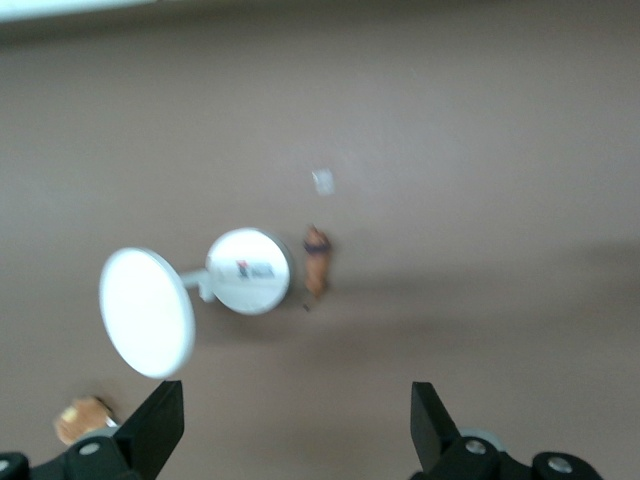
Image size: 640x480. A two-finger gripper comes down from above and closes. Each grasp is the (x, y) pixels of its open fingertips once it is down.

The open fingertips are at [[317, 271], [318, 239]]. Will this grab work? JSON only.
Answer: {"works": false, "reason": "too_narrow"}

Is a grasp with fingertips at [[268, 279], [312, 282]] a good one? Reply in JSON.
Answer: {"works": false, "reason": "finger_hits_object"}

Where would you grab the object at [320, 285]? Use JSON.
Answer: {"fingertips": [[299, 264], [335, 266]]}

